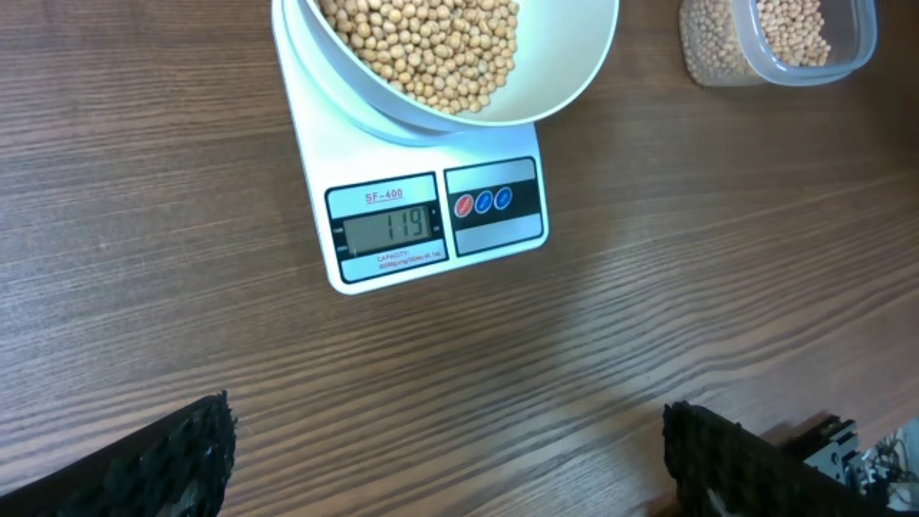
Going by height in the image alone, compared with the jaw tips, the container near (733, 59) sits higher.
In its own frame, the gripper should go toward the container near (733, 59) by 20.9 cm to the right and 5.4 cm up.
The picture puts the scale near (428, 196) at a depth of 28.2 cm.
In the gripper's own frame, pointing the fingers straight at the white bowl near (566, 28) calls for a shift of 5.9 cm to the right and 7.4 cm up.
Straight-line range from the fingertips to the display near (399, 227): 19.2 cm.
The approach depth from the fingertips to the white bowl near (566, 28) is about 22.0 cm.
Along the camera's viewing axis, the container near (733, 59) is 35.5 cm out.
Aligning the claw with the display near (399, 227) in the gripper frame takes 3.6 cm to the left and 3.2 cm down.
